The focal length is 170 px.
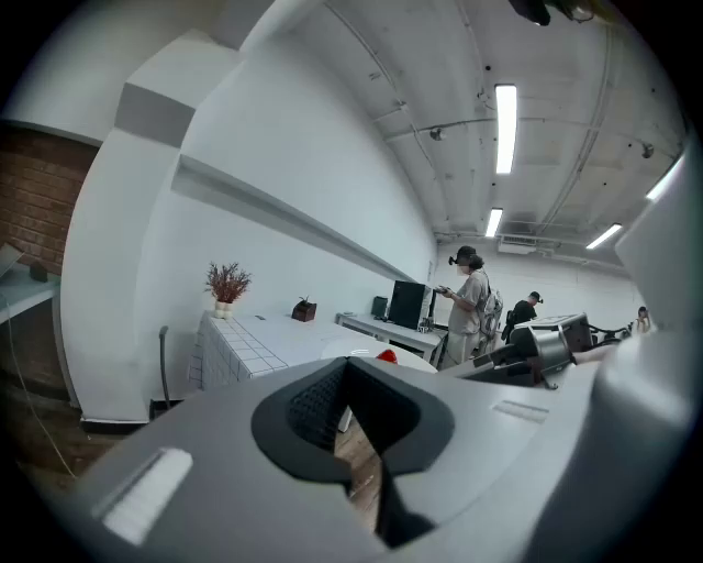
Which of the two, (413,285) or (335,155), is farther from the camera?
(413,285)

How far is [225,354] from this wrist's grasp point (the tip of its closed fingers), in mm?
568

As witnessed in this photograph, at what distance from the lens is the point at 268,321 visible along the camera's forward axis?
82.4 centimetres

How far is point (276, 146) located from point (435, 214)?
362.1 cm

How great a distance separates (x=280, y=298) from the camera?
1.156 metres

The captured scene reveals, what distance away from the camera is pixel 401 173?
222.1cm

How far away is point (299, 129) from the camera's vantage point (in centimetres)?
88.4

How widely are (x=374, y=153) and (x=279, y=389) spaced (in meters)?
2.165

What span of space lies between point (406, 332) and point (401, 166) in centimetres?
237.8

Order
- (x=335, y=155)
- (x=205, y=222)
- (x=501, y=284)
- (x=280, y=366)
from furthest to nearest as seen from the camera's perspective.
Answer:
(x=501, y=284)
(x=335, y=155)
(x=205, y=222)
(x=280, y=366)

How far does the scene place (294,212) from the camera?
1.068 meters

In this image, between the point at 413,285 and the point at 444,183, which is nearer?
the point at 413,285

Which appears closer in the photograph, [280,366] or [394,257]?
[280,366]

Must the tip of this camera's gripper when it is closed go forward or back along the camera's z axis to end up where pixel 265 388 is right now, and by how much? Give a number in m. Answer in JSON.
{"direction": "back", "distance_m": 0.044}

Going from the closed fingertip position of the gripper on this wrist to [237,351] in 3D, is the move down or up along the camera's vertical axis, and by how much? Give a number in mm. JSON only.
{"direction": "down", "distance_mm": 167}

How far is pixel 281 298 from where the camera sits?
45.84 inches

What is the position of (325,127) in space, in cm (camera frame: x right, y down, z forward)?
(-20.2, -123.5, 104.5)

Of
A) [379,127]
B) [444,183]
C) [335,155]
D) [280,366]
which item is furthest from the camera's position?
[444,183]

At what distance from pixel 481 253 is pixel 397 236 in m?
3.848

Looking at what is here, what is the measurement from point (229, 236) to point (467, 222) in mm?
4730

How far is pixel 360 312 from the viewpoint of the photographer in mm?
2048

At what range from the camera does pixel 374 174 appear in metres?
1.649

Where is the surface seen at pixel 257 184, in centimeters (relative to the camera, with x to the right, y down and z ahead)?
(-51.5, -53.1, 77.1)

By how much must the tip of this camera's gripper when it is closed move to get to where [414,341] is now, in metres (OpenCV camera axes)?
(0.486, 0.423, 1.078)

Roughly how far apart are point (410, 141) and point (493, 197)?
2.118 m

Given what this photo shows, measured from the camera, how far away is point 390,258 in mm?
2180

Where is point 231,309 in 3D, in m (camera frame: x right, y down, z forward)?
(-0.558, 0.139, 0.669)
